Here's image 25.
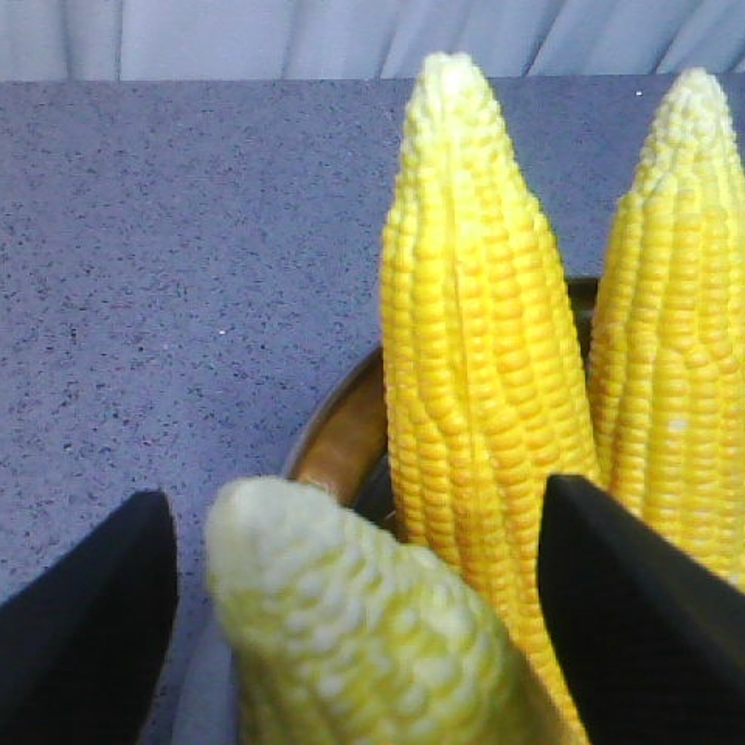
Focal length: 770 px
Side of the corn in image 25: right.
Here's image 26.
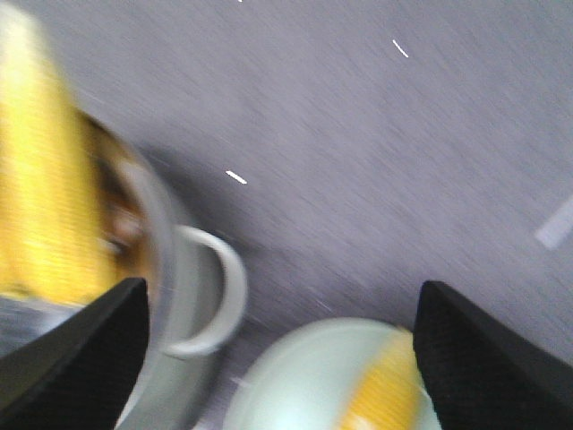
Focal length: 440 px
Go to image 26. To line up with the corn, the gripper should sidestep right.
